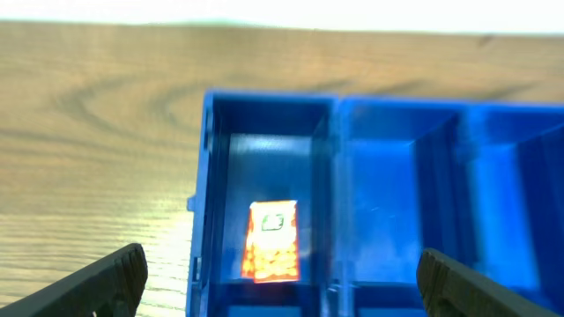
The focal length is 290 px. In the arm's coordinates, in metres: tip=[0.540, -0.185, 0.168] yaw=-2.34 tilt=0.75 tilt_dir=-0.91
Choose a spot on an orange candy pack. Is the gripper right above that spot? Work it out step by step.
Orange candy pack: pixel (274, 239)
Going straight down, the gripper lands at: (265, 250)
Error right in the image ~ 0.007 m
Error up in the image ~ 0.008 m
Image right, in the arm's axes = (cos(yaw), sin(yaw)) = (cos(-2.34), sin(-2.34)) = (-0.696, -0.718)
Image up, in the arm's axes = (-sin(yaw), cos(yaw)) = (0.718, -0.696)
Move = error right * image right + error up * image up = 0.007 * (-0.696, -0.718) + 0.008 * (0.718, -0.696) = (0.001, -0.011) m
Target = tip + move = (0.540, -0.185) + (0.001, -0.011) = (0.541, -0.196) m
Distance to move = sqrt(0.001**2 + (-0.011)**2) = 0.011 m
Lined up (within 0.02 m)? 0.011 < 0.02, so yes
